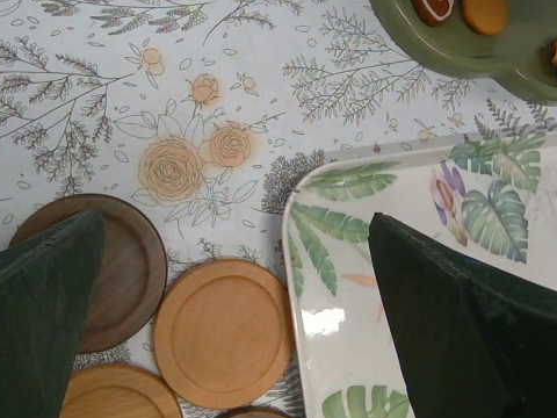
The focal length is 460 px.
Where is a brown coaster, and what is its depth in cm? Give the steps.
Location: (223, 322)
Edge pixels: (223, 260), (223, 408)
Size in pixels = 408 − 260 = 148 px
Physical size ≈ 8.8 cm
Depth = focal length × physical size / size in pixels = 460 × 8.8 / 148 = 27.4 cm
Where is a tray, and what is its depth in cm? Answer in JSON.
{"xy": [527, 204], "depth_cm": 34.5}
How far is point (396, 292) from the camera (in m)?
0.12
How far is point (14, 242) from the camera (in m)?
0.25
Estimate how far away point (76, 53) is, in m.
0.27
